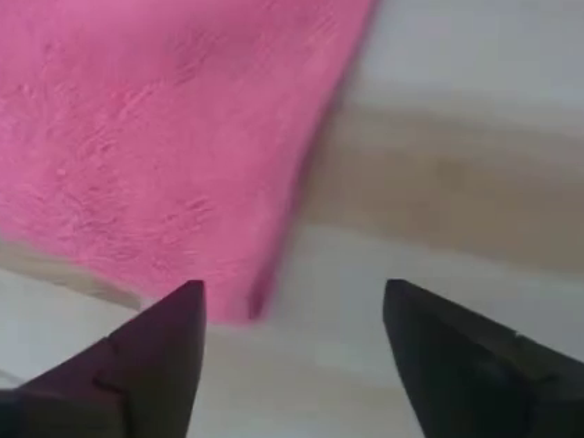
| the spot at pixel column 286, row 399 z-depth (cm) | 15.0 |
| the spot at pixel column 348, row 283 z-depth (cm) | 13.9 |
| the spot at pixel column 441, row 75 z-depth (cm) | 12.3 |
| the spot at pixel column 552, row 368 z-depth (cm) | 6.7 |
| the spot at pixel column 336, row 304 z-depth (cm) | 14.1 |
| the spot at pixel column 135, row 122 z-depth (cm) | 14.4 |
